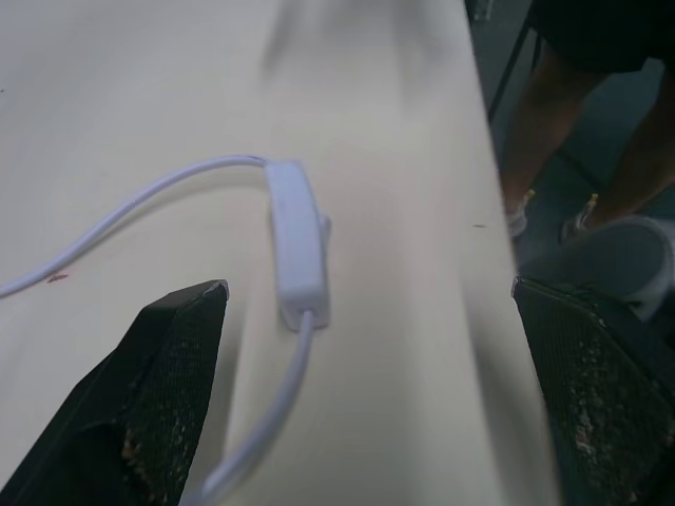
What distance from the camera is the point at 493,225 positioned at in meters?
0.154

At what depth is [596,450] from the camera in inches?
2.74

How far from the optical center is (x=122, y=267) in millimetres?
153

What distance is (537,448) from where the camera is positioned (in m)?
0.106

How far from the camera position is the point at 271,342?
12.9cm

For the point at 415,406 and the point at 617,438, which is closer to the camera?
the point at 617,438

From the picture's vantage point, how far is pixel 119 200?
0.173 meters

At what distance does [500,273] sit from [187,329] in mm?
104

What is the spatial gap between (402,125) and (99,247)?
0.455 feet

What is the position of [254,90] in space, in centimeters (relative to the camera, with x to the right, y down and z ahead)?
(-4.4, -8.7, 21.9)

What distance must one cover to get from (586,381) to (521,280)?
3.2cm

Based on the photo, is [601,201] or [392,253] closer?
[392,253]

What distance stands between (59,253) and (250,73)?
0.449 ft

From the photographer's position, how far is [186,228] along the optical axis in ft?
0.526

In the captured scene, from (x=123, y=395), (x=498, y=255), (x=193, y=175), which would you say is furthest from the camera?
(x=193, y=175)

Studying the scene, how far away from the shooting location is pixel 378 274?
0.143m

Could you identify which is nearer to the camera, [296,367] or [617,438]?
[617,438]

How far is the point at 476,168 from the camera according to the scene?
0.569 ft

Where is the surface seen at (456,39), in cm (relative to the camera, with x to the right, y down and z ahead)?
(6.8, -12.5, 23.8)

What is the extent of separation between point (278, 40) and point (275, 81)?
4.7 cm

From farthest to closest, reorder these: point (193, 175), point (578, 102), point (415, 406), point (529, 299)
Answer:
point (578, 102)
point (193, 175)
point (415, 406)
point (529, 299)

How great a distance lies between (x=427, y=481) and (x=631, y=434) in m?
0.056

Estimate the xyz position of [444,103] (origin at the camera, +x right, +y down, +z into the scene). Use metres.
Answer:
(0.052, -0.074, 0.201)
